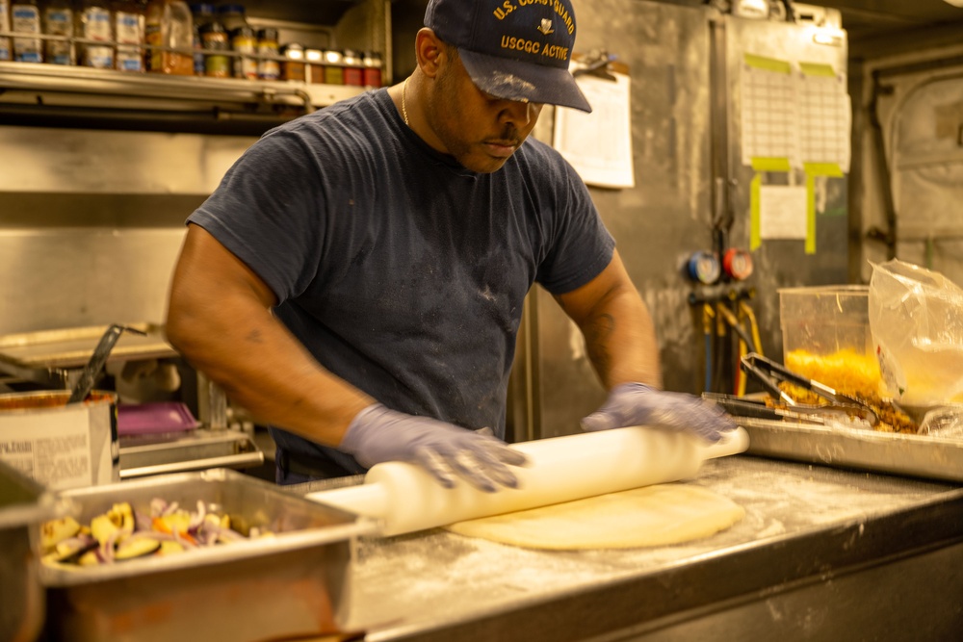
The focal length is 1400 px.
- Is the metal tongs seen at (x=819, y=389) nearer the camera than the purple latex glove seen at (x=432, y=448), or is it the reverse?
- The purple latex glove.
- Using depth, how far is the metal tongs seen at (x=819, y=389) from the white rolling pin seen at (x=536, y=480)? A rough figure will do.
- 0.6 meters.
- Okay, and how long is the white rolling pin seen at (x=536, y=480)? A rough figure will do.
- 0.5 meters.
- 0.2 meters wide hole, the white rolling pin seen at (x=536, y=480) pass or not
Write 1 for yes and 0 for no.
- 1
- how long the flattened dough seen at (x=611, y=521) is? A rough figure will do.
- 0.3 meters.
